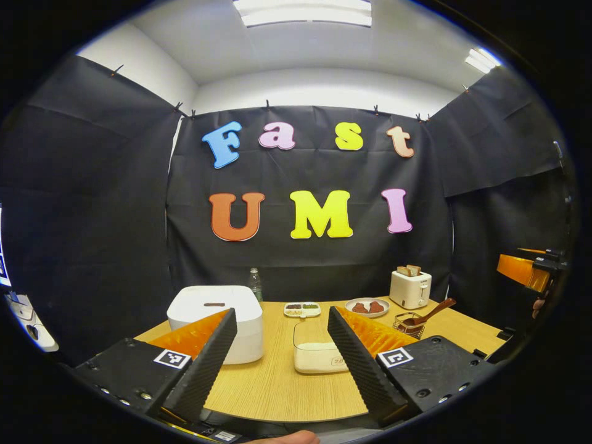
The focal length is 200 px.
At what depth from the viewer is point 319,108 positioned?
1.074 m

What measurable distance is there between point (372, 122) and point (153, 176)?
53.51 inches

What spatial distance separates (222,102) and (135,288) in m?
1.467

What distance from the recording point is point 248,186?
1022 mm

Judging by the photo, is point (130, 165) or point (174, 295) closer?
point (130, 165)

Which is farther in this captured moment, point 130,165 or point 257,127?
point 257,127

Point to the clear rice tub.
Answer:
(317,354)

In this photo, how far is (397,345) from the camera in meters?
0.076

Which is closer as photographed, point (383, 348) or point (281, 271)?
point (383, 348)

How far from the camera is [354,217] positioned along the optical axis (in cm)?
100.8

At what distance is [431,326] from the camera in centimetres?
43.3

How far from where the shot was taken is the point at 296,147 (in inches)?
41.19

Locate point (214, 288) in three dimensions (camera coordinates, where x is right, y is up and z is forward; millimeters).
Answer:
(-257, -242, 557)

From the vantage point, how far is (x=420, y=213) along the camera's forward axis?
3.101 feet

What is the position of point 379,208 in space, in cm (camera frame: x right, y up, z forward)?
(45.4, 8.6, 99.9)

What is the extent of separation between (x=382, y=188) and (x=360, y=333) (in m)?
1.053

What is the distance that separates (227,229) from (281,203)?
1.054 ft

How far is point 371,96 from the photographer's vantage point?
112.2 cm

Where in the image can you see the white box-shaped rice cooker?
(246,330)
